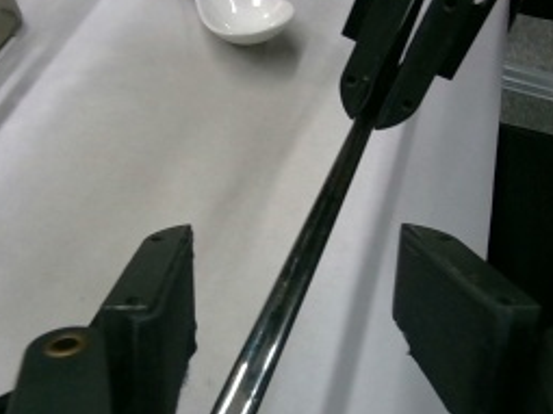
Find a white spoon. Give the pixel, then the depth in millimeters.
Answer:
[241,9], 246 millimeters

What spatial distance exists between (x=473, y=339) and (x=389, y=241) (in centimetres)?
12.2

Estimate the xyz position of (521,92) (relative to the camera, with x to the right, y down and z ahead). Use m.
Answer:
(0.613, -0.287, 1.213)

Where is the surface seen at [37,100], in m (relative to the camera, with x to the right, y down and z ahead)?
(-0.110, -0.049, 0.215)

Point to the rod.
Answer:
(291, 278)

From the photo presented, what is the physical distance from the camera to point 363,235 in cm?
19.4

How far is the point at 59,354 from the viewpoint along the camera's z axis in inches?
2.47

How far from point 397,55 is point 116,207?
121mm

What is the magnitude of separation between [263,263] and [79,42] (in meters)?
0.151

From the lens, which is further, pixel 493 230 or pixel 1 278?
pixel 493 230

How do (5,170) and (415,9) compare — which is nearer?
(415,9)

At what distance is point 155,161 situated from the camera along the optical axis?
0.204 metres

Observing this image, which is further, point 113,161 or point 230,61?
point 230,61

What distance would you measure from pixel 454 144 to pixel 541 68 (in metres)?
1.250

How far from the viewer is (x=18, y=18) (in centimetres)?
23.2

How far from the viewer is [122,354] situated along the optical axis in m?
0.069

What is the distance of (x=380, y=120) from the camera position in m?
0.136

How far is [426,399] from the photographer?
0.163 meters

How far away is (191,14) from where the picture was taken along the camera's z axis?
0.254m
